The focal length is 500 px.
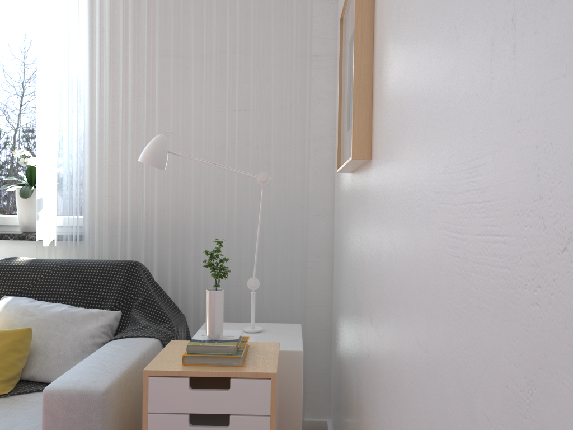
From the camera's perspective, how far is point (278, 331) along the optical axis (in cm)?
191

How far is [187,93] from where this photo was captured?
2.29m

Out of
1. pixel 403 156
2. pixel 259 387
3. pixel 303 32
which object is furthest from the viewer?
pixel 303 32

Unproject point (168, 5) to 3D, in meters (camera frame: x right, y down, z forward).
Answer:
(-0.54, -1.00, 2.28)

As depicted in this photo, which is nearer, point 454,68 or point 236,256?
point 454,68

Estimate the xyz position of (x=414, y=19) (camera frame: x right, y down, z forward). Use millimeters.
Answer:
(213, -338, 824)

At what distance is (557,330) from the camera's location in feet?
1.21

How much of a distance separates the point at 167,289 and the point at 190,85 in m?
0.95

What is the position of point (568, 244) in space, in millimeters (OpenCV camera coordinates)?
(202, 15, 354)

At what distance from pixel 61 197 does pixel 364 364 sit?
167 centimetres

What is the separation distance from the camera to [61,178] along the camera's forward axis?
2.31 m

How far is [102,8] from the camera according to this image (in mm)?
2281

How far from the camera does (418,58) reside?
2.62 ft

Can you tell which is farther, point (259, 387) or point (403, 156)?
point (259, 387)

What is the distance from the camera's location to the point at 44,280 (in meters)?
2.03

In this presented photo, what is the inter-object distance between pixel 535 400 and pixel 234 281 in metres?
1.98

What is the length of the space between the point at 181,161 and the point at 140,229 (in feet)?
1.21

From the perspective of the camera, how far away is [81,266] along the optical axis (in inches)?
81.3

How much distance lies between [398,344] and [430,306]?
0.77ft

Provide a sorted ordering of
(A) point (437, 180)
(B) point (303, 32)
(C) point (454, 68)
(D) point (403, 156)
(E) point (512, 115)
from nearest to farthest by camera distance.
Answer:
(E) point (512, 115) → (C) point (454, 68) → (A) point (437, 180) → (D) point (403, 156) → (B) point (303, 32)

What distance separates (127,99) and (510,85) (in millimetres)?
2113

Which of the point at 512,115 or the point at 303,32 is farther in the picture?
the point at 303,32

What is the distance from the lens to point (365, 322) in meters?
1.31
